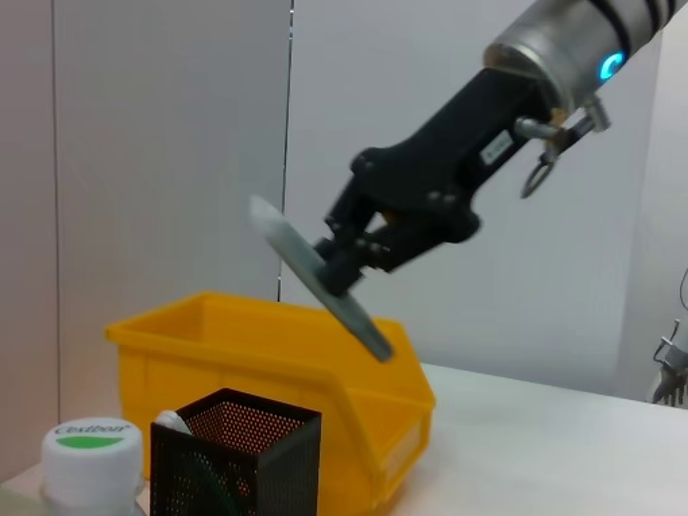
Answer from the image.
depth of the spot at pixel column 672, row 191: 102.9 inches
the spot at pixel column 302, row 513 or the spot at pixel column 300, row 128 farther away: the spot at pixel column 300, row 128
distance camera to the spot at pixel column 77, row 505: 9.9 inches
distance camera to the spot at pixel column 377, row 278: 38.6 inches
